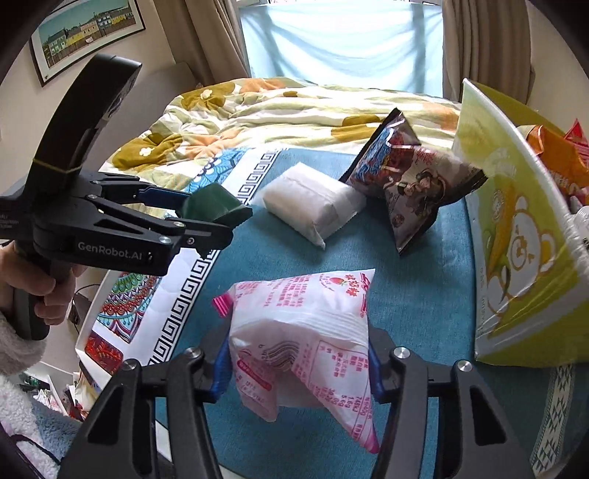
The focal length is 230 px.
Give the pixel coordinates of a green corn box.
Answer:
(515, 240)

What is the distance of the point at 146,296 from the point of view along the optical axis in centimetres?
21.0

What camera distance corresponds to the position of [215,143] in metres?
0.77

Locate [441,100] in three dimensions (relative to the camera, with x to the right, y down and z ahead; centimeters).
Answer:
(68.5, -69.8, 70.8)

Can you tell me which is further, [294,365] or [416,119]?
[416,119]

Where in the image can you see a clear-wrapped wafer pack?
[313,203]

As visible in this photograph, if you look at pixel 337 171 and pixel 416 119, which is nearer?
pixel 337 171

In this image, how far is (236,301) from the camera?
0.10 metres

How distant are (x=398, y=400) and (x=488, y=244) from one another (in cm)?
16.9

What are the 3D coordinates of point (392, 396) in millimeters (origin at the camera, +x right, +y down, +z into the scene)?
(34, 51, 61)

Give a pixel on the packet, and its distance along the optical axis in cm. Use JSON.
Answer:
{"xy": [213, 207], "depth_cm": 14.6}

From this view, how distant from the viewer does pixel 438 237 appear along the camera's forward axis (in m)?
0.18

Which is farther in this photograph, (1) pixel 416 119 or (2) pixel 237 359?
(1) pixel 416 119

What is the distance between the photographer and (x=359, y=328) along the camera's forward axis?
0.286 ft

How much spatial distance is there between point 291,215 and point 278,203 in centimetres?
1.9

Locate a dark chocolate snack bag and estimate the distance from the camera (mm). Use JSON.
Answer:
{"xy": [409, 181], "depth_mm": 157}

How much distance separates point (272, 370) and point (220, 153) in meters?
0.36

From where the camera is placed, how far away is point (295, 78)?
960 mm

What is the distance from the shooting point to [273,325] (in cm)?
8.4

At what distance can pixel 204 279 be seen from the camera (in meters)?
0.21

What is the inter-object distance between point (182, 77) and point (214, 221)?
148.6cm
